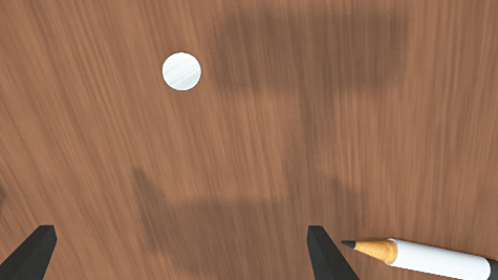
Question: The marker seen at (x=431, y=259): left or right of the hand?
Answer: right

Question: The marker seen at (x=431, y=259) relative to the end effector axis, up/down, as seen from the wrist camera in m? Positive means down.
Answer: 0.088

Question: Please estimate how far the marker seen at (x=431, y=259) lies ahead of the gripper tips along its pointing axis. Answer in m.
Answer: 0.082

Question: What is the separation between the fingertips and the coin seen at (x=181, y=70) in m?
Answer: 0.092

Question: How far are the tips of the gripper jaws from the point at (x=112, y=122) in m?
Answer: 0.098

